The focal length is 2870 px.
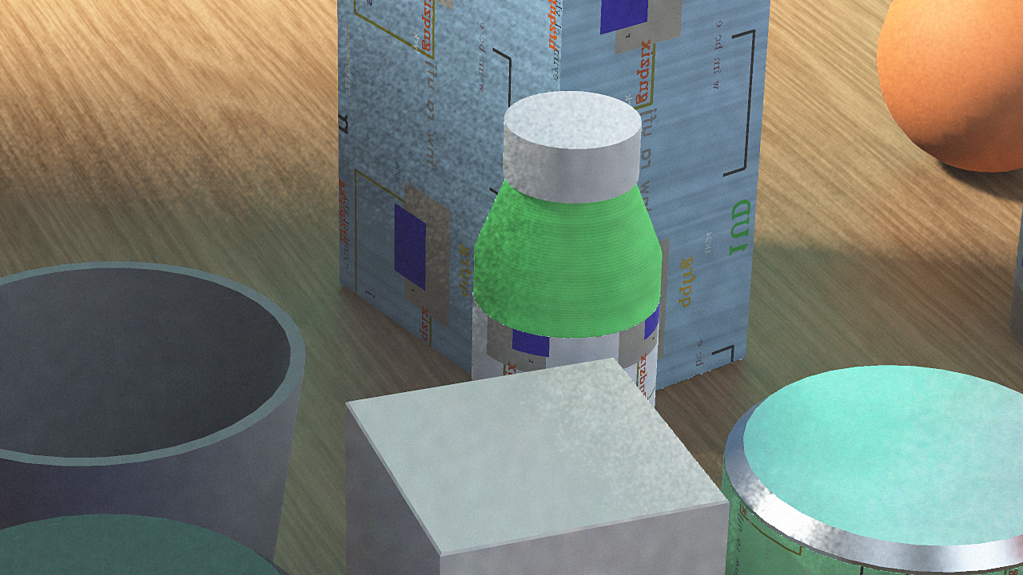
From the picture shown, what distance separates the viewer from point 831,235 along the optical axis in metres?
0.812

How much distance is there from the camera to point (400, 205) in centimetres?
74.2

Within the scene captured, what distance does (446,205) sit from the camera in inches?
28.50

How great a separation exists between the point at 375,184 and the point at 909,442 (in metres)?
0.174

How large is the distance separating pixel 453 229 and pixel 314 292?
6.6 cm

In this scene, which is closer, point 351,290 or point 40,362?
point 40,362

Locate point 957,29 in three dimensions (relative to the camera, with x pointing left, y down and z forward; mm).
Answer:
(-126, -73, 811)

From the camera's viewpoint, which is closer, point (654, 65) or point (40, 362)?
point (40, 362)

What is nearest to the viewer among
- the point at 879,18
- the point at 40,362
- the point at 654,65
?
the point at 40,362

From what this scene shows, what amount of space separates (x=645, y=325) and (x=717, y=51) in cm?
9.1

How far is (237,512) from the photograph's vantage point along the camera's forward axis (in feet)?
1.856

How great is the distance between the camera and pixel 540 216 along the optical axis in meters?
0.622

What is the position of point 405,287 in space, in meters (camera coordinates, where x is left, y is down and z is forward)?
(0.028, 0.000, 0.751)

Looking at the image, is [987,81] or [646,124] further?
[987,81]

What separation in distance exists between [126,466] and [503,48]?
7.17 inches

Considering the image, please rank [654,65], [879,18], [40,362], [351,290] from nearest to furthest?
1. [40,362]
2. [654,65]
3. [351,290]
4. [879,18]

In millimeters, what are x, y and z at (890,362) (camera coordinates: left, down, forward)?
(-99, 19, 749)

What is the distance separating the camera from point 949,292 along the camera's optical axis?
0.783m

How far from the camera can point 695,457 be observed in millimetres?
705

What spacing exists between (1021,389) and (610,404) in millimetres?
172

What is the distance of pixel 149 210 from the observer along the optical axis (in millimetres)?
816

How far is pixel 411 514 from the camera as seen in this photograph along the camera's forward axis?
57.0cm

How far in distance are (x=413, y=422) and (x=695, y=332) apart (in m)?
0.151
